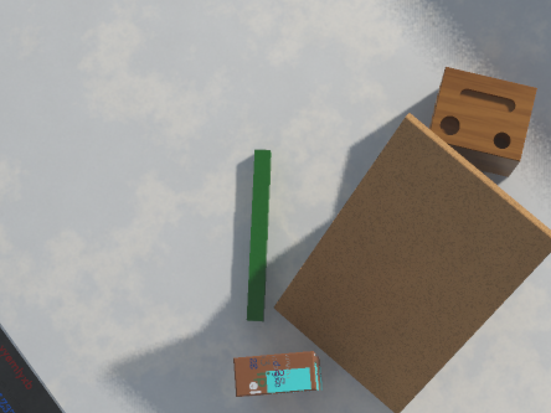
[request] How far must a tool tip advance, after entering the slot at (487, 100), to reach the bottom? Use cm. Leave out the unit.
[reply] 0.4
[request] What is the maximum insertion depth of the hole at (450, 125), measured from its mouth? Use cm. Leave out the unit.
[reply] 0.7
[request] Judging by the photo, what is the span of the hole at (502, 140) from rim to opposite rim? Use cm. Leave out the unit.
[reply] 1.1
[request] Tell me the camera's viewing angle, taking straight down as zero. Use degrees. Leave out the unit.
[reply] 10
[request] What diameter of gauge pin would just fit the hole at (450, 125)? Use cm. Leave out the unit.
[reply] 1.3
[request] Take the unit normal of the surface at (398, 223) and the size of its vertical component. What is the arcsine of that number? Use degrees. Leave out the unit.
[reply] 41
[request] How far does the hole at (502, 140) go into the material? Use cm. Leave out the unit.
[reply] 1.6
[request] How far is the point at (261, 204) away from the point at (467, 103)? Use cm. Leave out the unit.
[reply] 15.3
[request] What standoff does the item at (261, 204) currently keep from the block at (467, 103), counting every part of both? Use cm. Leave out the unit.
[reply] 10.3
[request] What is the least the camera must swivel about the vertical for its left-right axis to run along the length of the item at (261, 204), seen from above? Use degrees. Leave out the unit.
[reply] 87
